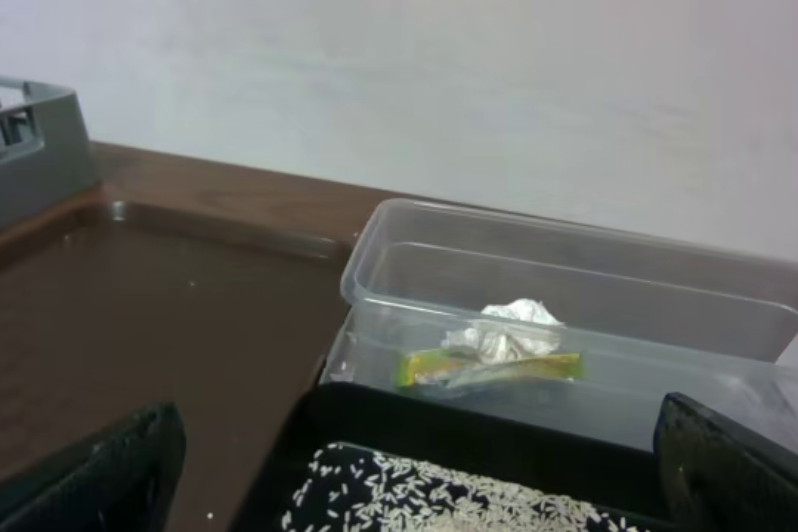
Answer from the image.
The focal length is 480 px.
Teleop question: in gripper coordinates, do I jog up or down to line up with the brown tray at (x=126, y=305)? Move the gripper down.
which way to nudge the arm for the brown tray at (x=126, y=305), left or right Looks like left.
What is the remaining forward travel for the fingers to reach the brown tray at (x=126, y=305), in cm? Close to 24.9cm.
